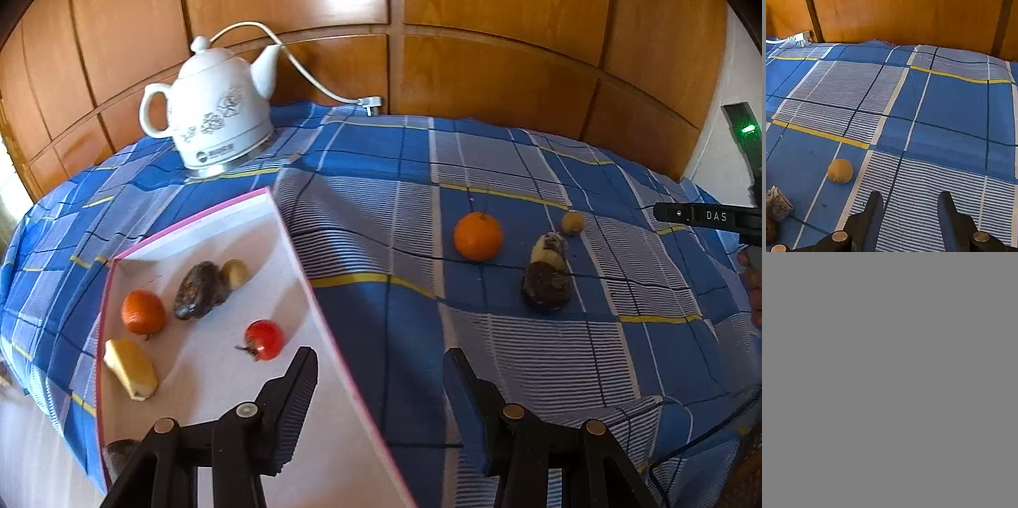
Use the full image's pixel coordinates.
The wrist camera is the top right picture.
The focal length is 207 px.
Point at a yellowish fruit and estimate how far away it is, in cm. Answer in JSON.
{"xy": [840, 171], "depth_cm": 20.1}
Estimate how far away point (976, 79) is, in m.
0.305
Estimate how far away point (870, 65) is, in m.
0.326
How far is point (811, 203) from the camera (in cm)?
19.9
